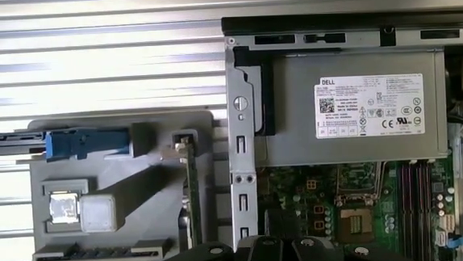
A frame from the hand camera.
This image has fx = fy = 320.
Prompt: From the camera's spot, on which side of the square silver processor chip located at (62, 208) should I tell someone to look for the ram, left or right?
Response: right

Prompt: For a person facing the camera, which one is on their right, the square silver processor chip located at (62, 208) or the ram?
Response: the square silver processor chip

